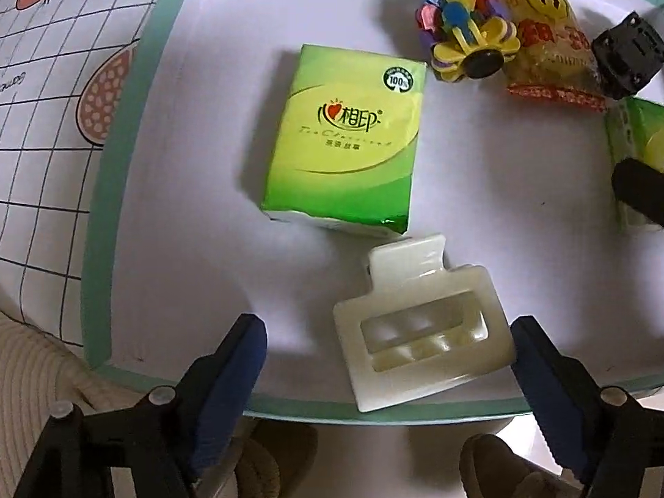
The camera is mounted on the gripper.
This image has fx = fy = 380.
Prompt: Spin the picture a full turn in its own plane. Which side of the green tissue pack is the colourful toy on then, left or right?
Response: Right

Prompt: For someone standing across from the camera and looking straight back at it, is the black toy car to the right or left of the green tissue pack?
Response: Left

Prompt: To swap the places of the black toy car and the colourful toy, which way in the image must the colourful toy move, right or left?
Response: Right

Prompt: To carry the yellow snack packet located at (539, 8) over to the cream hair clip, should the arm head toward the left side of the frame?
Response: Yes

